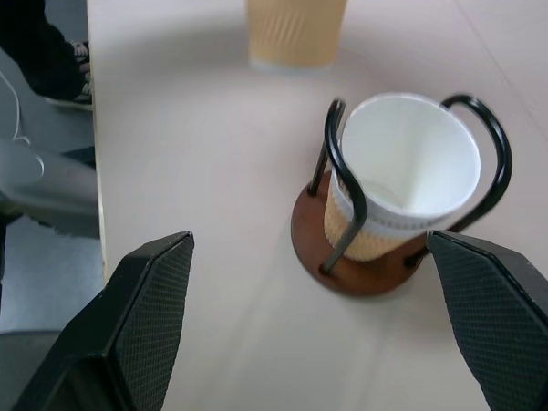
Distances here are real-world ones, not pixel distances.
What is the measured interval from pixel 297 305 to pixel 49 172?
348 mm

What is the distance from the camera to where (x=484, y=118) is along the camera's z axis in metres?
0.18

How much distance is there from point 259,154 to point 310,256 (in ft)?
0.32

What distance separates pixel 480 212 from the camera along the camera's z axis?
17.7cm

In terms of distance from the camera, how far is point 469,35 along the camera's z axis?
0.38 metres

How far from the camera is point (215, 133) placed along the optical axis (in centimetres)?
31.2

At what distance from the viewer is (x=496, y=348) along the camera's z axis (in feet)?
0.24

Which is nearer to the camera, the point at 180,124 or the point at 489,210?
the point at 489,210

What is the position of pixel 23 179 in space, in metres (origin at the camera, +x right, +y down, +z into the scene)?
(-0.280, -0.028, 0.397)

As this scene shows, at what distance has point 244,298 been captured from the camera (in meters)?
0.26

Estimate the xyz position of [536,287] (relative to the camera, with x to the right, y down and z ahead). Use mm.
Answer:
(51, 16, 69)

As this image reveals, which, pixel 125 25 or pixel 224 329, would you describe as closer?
pixel 224 329

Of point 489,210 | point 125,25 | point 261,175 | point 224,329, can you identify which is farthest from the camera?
point 125,25

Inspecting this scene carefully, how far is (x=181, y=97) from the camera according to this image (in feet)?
1.06

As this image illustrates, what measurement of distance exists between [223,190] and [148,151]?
73 mm

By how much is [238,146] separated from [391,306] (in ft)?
0.58

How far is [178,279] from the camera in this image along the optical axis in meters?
0.09

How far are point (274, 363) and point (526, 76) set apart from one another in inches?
14.34

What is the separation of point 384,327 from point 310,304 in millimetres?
55

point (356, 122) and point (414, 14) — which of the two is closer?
point (356, 122)

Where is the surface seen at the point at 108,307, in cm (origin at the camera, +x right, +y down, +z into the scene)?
(-3.0, 1.8, 6.4)

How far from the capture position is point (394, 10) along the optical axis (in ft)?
1.25

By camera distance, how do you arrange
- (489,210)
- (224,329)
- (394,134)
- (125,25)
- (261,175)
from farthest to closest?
1. (125,25)
2. (261,175)
3. (224,329)
4. (394,134)
5. (489,210)
